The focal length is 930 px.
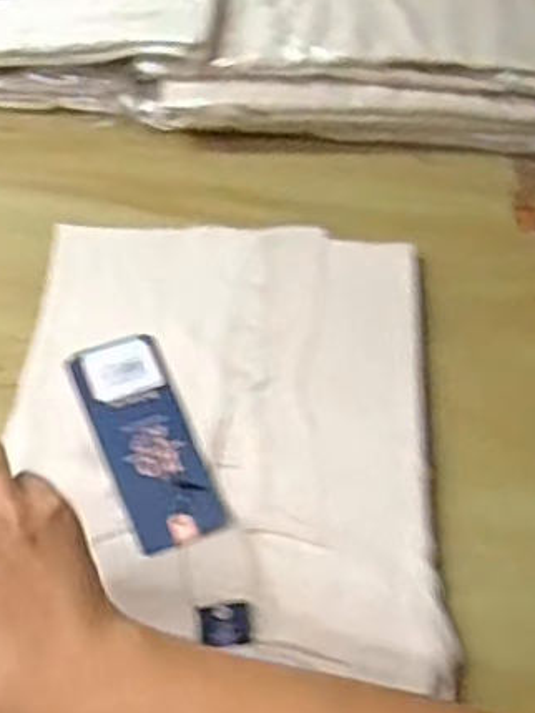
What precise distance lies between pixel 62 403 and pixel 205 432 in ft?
0.248

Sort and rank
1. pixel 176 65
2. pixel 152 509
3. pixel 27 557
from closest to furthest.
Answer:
pixel 27 557, pixel 152 509, pixel 176 65

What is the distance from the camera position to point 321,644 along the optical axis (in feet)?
1.369

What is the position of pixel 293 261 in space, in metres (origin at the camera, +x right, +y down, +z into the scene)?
(0.014, -0.052, 0.531)

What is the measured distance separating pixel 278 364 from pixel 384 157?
0.569 ft

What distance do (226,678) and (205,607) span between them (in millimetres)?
126

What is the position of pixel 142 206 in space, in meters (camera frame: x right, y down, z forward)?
(-0.078, -0.092, 0.587)

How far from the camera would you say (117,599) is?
0.424 meters

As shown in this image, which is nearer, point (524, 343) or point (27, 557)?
point (27, 557)

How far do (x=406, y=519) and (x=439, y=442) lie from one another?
0.189 feet

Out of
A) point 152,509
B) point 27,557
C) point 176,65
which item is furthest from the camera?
point 176,65

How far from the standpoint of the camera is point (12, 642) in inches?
11.53

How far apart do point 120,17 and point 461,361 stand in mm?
280

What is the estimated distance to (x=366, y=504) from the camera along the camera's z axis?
454 mm

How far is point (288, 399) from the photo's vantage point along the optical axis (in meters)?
0.483

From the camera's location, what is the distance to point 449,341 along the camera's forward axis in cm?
52.7

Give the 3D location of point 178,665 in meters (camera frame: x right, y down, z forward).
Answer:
(-0.030, 0.103, 0.299)

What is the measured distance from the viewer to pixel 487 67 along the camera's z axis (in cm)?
56.0

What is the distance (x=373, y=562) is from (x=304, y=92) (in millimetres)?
282

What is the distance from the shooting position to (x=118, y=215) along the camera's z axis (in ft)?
1.907

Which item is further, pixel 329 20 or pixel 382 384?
pixel 329 20

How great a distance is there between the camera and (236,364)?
0.493 m

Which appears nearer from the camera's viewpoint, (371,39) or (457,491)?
(457,491)
